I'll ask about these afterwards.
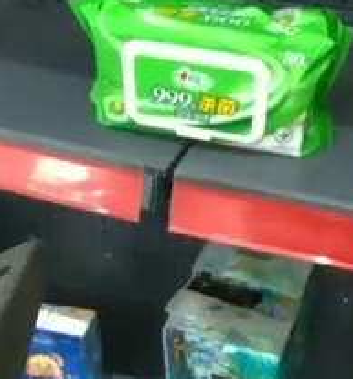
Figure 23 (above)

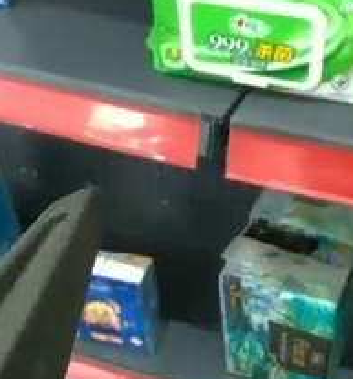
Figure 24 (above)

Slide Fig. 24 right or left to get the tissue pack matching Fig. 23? left
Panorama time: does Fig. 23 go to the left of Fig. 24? no
